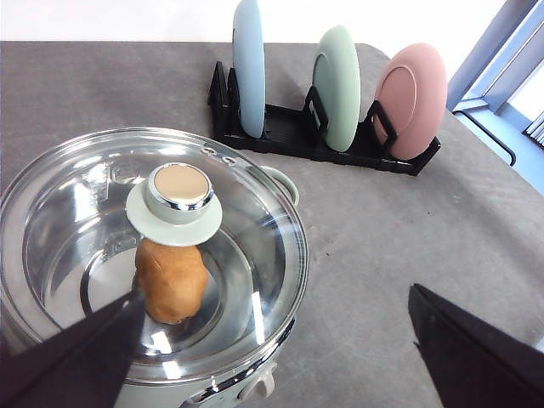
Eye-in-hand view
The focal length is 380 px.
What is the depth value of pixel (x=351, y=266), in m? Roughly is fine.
0.55
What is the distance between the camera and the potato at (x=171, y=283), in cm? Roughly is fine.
33
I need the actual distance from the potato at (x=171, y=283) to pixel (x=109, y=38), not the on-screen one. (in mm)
587
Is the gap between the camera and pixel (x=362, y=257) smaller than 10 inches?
No
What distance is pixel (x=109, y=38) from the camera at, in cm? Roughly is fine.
72
